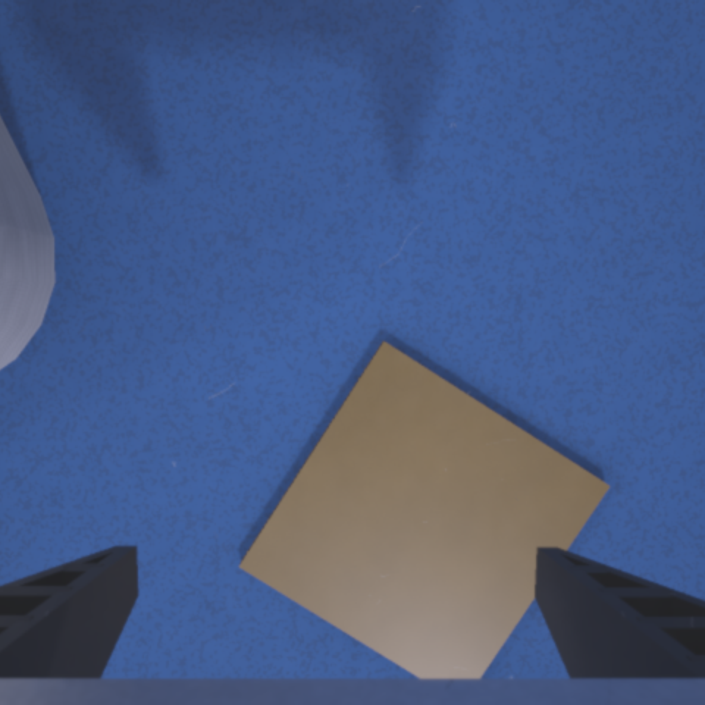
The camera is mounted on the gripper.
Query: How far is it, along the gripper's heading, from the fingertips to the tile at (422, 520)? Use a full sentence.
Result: For the fingertips to be even with the tile at (422, 520), the arm must advance 10.5 cm.
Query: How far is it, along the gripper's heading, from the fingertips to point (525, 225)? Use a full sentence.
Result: For the fingertips to be even with point (525, 225), the arm must advance 11.7 cm.
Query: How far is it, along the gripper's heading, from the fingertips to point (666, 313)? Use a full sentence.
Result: For the fingertips to be even with point (666, 313), the arm must advance 11.4 cm.
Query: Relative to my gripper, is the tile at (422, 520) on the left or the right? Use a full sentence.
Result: To center on the tile at (422, 520), the arm must translate right.
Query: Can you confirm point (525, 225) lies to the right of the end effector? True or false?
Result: true
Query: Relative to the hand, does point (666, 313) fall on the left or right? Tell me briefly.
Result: Point (666, 313) is positioned to the gripper's right.
